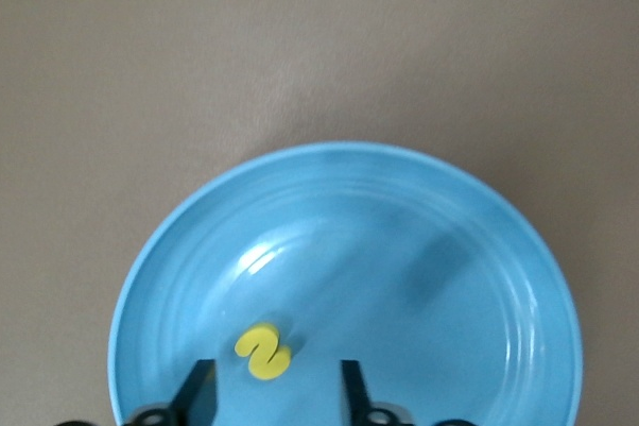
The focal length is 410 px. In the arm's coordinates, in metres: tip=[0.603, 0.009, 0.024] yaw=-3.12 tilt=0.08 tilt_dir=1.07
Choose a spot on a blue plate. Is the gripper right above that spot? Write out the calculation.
Blue plate: pixel (437, 273)
Where the gripper would land: (280, 359)
Error right in the picture ≈ 0.070 m
Error up in the picture ≈ 0.037 m
Picture right, in the arm's axes = (cos(yaw), sin(yaw)) = (cos(-3.12), sin(-3.12)) = (-1.000, -0.022)
Picture up, in the arm's axes = (-sin(yaw), cos(yaw)) = (0.022, -1.000)
Move = error right × picture right + error up × picture up = 0.070 × (-1.000, -0.022) + 0.037 × (0.022, -1.000) = (-0.069, -0.039) m
New position = tip + move = (0.603, 0.009) + (-0.069, -0.039) = (0.534, -0.030) m
Length of the move = √((-0.069)² + (-0.039)²) = 0.079 m
Lined up (within 0.02 m)? 0.079 ≥ 0.02, so no
